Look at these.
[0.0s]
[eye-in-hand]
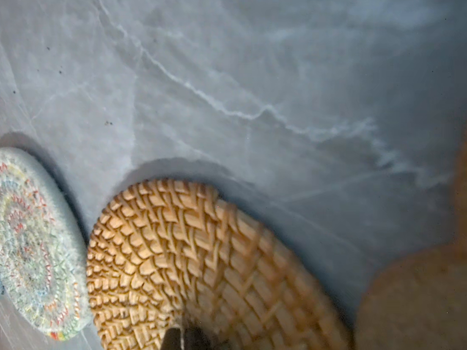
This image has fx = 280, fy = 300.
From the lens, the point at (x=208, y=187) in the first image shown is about 8 cm away.
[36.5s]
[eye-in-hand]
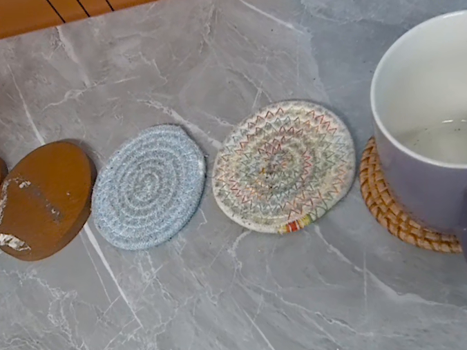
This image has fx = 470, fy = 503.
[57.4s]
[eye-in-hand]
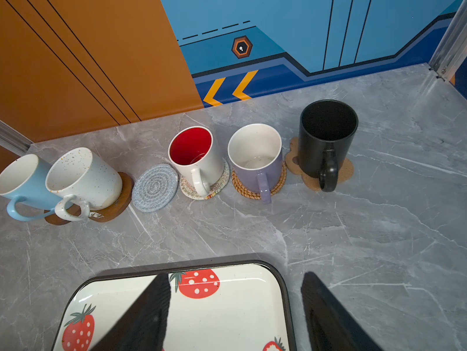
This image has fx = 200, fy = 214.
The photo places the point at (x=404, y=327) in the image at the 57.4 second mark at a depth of 24 cm.
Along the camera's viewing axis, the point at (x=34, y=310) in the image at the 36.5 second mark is 37 cm out.
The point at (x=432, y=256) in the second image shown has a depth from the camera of 29 cm.
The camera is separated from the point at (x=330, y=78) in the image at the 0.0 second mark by 6 cm.
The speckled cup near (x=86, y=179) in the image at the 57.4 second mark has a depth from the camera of 35 cm.
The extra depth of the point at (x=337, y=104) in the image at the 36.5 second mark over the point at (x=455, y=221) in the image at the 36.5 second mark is 11 cm.
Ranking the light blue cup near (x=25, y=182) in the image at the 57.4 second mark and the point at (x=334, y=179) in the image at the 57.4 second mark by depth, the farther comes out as the light blue cup near (x=25, y=182) in the image at the 57.4 second mark.
